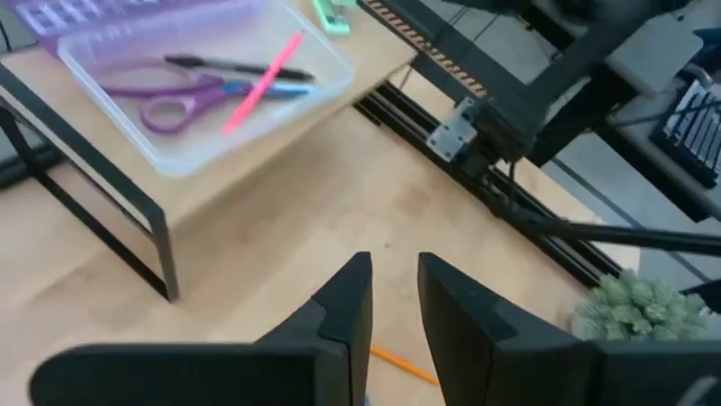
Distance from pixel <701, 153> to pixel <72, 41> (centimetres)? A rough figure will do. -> 107
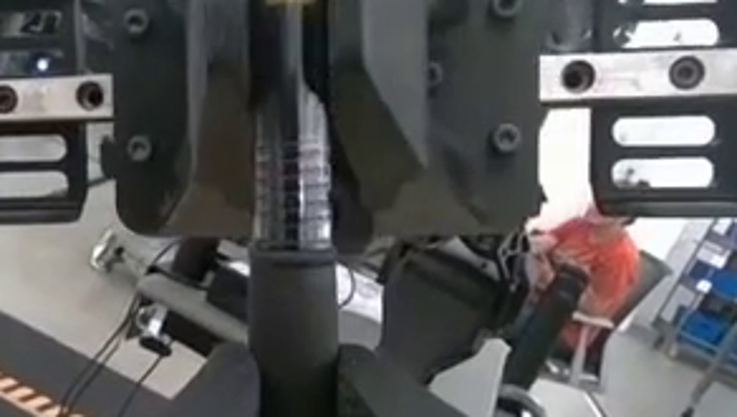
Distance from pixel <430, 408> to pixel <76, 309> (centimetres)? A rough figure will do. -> 331
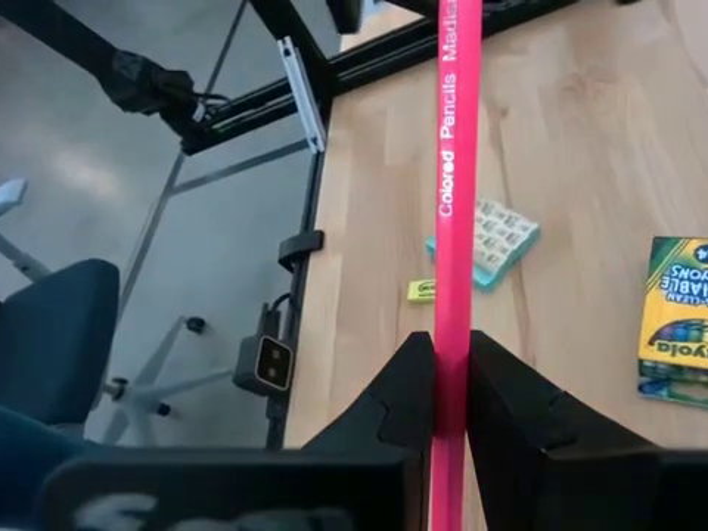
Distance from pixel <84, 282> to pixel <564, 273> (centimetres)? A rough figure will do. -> 136
